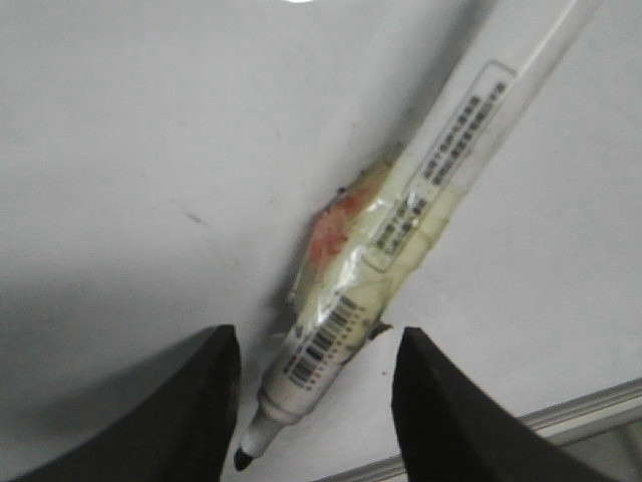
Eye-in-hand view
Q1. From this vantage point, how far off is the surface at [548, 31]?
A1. 0.084 m

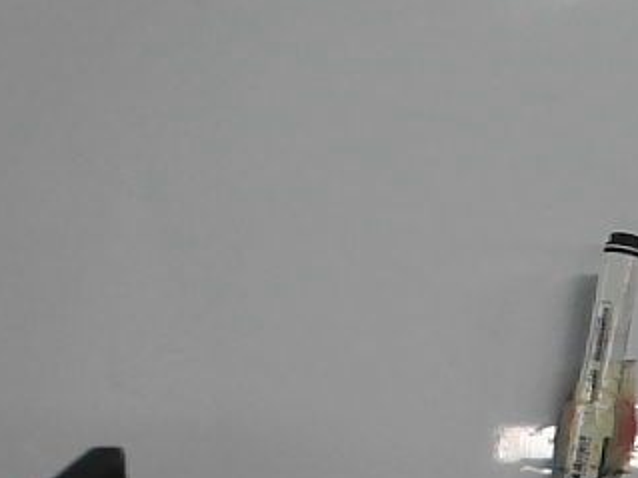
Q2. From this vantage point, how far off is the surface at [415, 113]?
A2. 0.432 m

